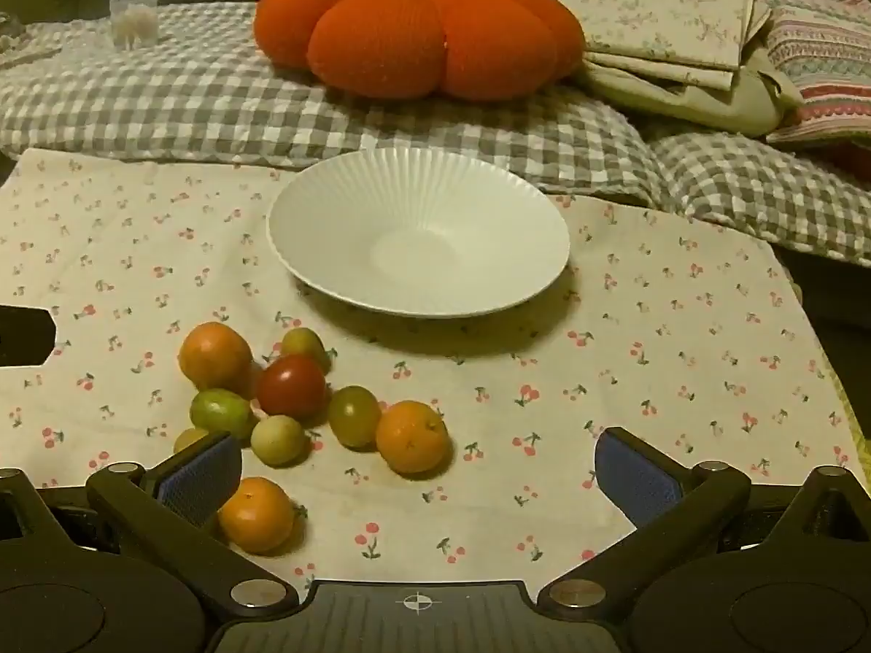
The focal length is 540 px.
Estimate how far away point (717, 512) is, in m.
0.071
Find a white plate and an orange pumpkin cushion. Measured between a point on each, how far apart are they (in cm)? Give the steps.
White plate: at (404, 231), depth ≈ 42.8 cm
Orange pumpkin cushion: at (376, 33), depth ≈ 44.2 cm
Gap in the image plane ≈ 18.5 cm
Depth gap = 44.2 - 42.8 = 1.4 cm
Distance = √(gap in the image plane² + depth gap²) = √(18.5² + 1.4²) = 18.6 cm
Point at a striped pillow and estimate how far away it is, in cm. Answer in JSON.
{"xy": [866, 83], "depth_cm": 47.2}
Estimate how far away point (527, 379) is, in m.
0.327
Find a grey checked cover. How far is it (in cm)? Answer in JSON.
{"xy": [737, 182], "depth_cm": 48.8}
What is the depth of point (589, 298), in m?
0.394
